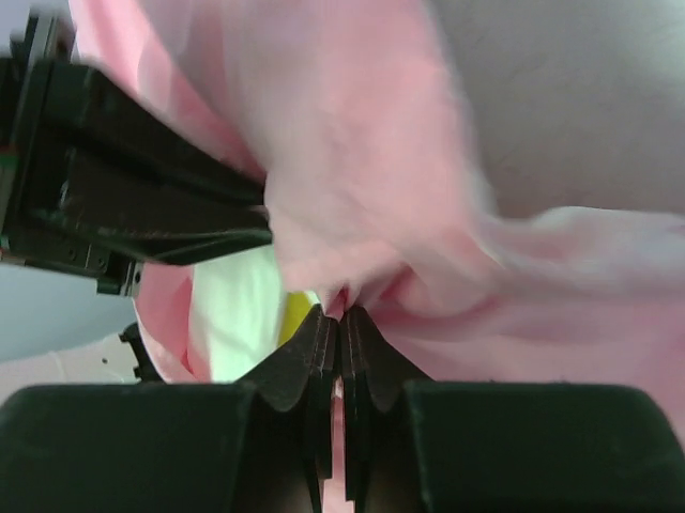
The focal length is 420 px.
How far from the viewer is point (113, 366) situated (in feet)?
1.624

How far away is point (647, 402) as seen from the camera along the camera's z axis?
3.1cm

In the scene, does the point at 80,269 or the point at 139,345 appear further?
the point at 139,345

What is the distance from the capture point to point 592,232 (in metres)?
0.142

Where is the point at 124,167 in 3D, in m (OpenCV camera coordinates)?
(-0.075, -0.030, 0.145)

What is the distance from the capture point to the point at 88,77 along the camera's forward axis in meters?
0.122

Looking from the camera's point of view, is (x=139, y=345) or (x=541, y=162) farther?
(x=139, y=345)

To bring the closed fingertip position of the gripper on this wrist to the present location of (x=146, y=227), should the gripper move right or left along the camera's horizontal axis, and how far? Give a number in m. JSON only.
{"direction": "left", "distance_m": 0.065}

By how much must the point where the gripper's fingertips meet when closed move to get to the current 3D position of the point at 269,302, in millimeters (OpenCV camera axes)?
(-34, 6, 70)

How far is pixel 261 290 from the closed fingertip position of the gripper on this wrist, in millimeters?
79

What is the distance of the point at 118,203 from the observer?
0.138 meters

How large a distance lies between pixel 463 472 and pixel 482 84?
19.7 cm

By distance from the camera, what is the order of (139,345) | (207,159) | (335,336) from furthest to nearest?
(139,345), (207,159), (335,336)

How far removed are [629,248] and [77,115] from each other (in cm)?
17.7

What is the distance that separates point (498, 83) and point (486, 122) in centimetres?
1.7

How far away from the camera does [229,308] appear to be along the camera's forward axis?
23.4cm

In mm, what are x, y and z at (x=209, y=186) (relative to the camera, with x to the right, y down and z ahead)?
(-51, -27, 163)

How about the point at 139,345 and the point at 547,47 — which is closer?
the point at 547,47

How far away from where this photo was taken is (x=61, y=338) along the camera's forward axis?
0.760 meters

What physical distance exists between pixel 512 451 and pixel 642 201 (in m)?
0.163

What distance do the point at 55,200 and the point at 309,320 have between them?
3.20 inches

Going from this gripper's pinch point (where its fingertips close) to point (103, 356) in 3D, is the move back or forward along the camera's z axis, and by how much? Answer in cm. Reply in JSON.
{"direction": "forward", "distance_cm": 34.3}

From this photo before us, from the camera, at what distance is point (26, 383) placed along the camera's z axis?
0.411 m

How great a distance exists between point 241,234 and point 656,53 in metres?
0.164

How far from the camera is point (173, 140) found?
15.5 cm

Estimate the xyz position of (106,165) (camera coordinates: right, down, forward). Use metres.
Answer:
(-0.075, -0.029, 0.135)

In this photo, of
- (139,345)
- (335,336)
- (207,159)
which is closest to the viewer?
(335,336)
